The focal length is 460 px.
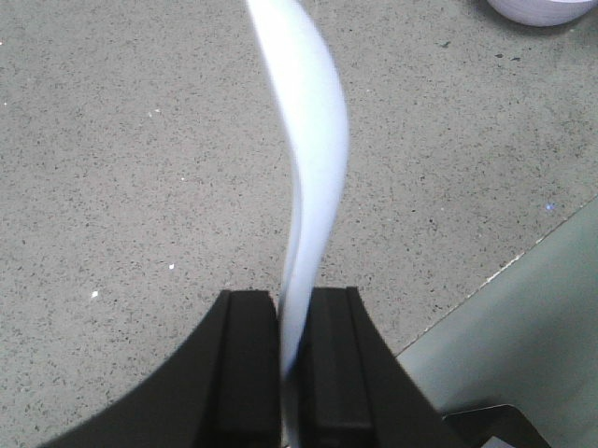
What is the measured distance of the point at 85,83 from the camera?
1.482 ft

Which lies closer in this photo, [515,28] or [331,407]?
[331,407]

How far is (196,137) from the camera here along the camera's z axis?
0.423m

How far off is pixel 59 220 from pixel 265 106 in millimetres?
206

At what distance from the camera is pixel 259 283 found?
35.6cm

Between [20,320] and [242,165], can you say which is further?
[242,165]

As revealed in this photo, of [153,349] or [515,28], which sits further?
[515,28]

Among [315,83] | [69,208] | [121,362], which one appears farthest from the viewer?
[69,208]

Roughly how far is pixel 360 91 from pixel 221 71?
0.139m

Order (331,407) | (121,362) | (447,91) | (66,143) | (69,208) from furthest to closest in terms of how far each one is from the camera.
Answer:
(447,91) > (66,143) > (69,208) > (121,362) > (331,407)

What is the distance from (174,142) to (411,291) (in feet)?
0.795

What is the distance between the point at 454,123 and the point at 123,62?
32.9cm

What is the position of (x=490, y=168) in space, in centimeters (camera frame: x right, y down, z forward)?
(17.8, -3.2, 40.8)

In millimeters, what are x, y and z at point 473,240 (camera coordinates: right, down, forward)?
(150, 28, 375)

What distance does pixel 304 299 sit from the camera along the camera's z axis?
10.2 cm

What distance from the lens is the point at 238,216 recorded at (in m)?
0.385

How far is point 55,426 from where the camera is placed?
0.308 meters

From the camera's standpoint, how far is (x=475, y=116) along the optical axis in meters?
0.436

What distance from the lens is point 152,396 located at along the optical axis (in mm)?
71

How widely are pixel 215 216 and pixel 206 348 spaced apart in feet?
1.004

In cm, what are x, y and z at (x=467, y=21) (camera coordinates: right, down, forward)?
(19.2, -19.7, 49.7)

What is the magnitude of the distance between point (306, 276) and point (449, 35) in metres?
0.460

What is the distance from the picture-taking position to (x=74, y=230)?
1.231 ft
